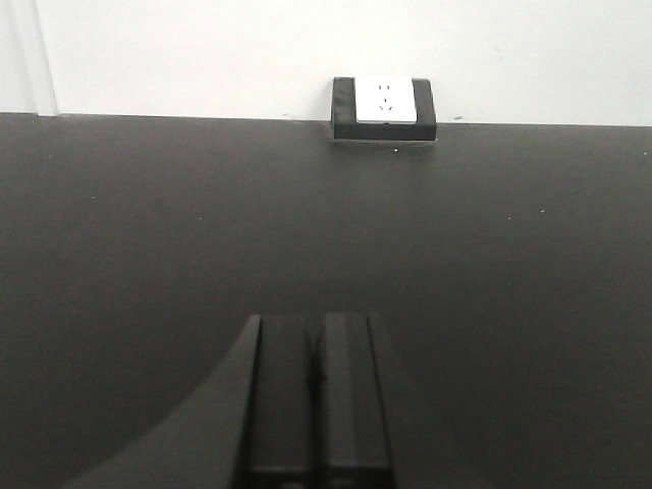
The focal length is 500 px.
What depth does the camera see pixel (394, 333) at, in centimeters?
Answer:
about 36.0 cm
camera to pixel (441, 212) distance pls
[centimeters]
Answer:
about 52.5 cm
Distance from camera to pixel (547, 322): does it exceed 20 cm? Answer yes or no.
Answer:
yes
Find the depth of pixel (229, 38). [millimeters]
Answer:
about 732 mm
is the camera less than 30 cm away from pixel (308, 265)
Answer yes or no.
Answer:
no
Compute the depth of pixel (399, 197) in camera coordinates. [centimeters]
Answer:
about 55.5 cm
